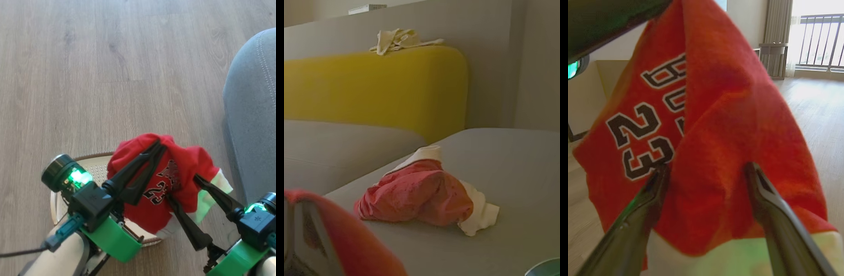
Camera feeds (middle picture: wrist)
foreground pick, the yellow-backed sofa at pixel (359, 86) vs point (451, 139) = Point (451, 139).
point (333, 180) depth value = 1.0 metres.
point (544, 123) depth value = 1.8 metres.
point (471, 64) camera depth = 1.6 metres.
